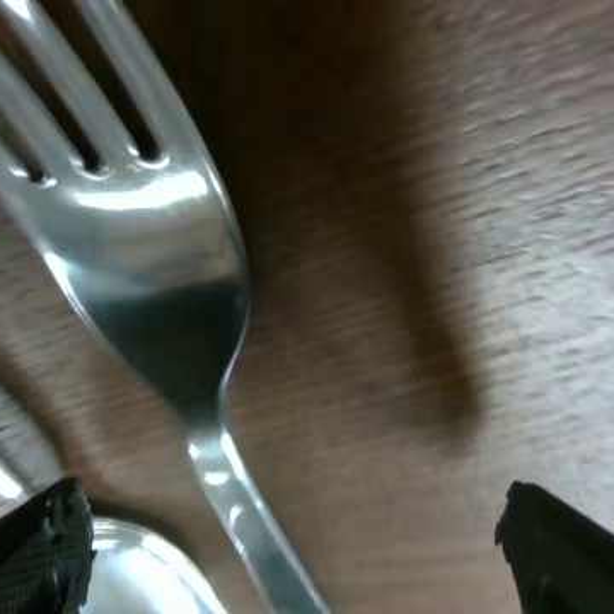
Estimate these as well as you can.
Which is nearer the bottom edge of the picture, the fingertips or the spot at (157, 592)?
the spot at (157, 592)
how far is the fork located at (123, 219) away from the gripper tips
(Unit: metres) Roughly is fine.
0.06 metres
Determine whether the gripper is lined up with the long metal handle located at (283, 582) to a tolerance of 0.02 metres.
no
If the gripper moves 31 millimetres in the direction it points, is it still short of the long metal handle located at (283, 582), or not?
no
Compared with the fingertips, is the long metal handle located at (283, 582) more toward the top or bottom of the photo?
bottom
